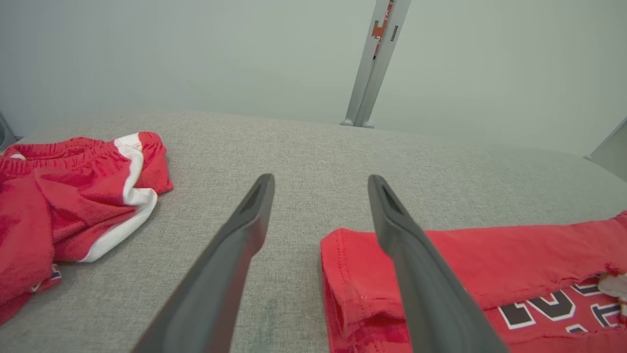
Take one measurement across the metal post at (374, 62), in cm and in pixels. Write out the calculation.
Actual size ≈ 7.6 cm
Edges: (361, 58), (388, 66)
Size in the image = √((388 − 361)² + (66 − 58)²) = 28 px
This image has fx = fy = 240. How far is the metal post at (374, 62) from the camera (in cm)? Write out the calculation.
Distance from the camera = focal length × actual size / size in the image = 240 × 7.6 / 28 = 65.1 cm
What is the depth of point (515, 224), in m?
0.265
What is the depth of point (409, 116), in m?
0.729
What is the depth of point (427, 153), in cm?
36.6
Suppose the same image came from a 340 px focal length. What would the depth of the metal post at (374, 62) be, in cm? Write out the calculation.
Distance from the camera = focal length × actual size / size in the image = 340 × 7.6 / 28 = 92.3 cm
